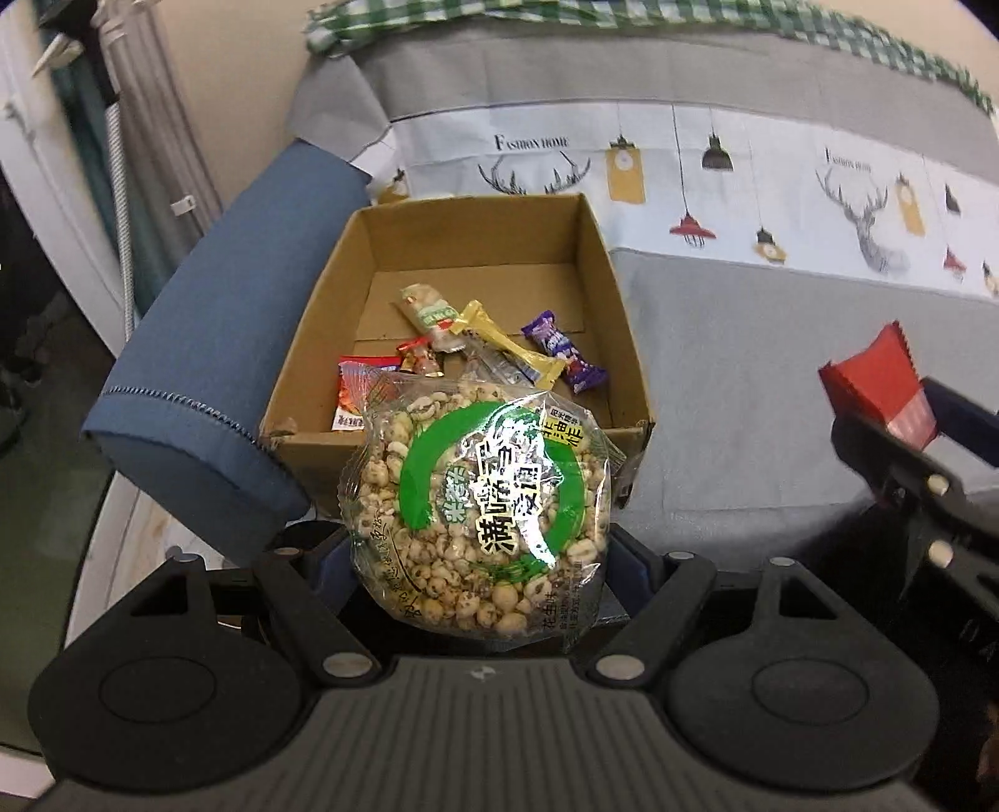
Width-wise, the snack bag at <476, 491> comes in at 79 mm.
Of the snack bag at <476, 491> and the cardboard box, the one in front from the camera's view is the snack bag.
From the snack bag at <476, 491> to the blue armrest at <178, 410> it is 299 mm.
